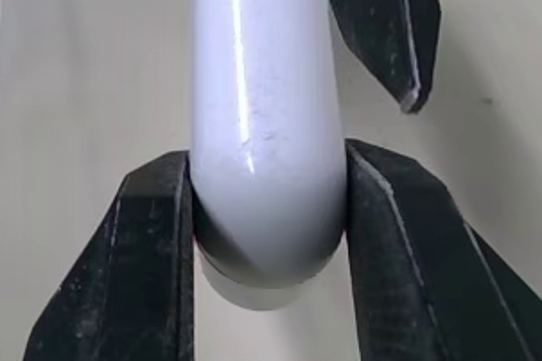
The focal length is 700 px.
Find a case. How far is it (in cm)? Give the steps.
Position in the image: (259, 99)
Edge pixels: (192, 127), (340, 116)
Size in pixels = sqrt((340 - 192)^2 + (127 - 116)^2) = 148 px
Actual size ≈ 2.0 cm
Distance from the camera = focal length * actual size / size in pixels = 700 * 2.0 / 148 = 9.5 cm
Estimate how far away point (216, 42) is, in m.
0.098
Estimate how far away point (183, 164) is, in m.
0.089
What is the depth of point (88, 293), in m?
0.068
